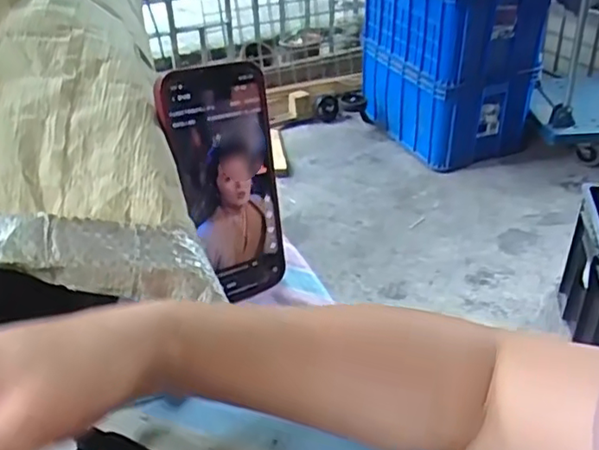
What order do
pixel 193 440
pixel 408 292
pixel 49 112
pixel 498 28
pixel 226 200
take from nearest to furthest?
pixel 193 440 < pixel 49 112 < pixel 226 200 < pixel 408 292 < pixel 498 28

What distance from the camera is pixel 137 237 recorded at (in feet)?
1.111

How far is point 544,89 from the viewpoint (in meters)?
2.403

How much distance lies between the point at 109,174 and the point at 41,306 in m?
0.100

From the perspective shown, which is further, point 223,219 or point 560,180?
point 560,180

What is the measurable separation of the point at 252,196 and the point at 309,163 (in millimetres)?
1950

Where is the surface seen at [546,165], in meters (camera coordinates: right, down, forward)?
(0.923, -0.221, 2.323)

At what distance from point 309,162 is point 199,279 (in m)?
2.059

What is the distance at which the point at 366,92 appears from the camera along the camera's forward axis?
107.24 inches

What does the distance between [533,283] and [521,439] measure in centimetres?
150.8

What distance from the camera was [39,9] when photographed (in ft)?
1.356

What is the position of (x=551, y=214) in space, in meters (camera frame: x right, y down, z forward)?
(0.834, -0.036, 2.065)

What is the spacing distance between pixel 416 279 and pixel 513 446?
1.461 m

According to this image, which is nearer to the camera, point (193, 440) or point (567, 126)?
point (193, 440)

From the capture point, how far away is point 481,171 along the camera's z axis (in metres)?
2.314

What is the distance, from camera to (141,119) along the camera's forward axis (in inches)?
15.06

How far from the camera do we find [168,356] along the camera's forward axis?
270mm

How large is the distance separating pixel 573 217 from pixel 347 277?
809 millimetres

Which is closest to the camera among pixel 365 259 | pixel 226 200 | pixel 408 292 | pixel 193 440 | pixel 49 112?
pixel 193 440

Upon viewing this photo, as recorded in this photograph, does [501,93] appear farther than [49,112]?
Yes

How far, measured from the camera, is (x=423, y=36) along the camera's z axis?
2198 mm

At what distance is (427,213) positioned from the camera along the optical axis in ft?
6.720

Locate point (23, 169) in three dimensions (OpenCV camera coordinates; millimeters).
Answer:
(-167, -34, 378)
